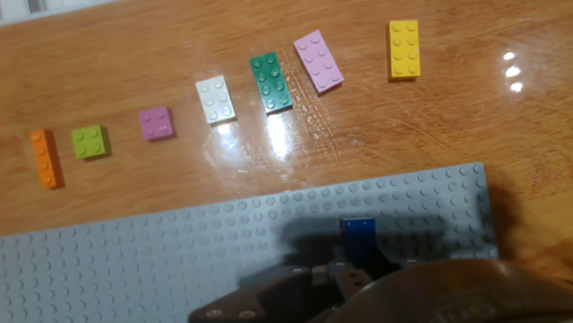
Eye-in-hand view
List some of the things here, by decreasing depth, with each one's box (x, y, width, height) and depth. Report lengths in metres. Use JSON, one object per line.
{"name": "yellow lego brick", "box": [389, 21, 32, 58], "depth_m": 0.229}
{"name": "light pink lego brick", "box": [294, 30, 50, 64], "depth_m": 0.227}
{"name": "green lego brick", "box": [250, 52, 42, 62], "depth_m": 0.227}
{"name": "gray lego baseplate", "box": [0, 163, 498, 160], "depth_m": 0.226}
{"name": "white lego brick", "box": [196, 75, 40, 49], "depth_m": 0.225}
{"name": "light pink lego brick", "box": [139, 107, 35, 33], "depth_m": 0.222}
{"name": "orange lego brick", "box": [30, 130, 34, 58], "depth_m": 0.222}
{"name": "green lego brick", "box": [72, 125, 38, 34], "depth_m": 0.221}

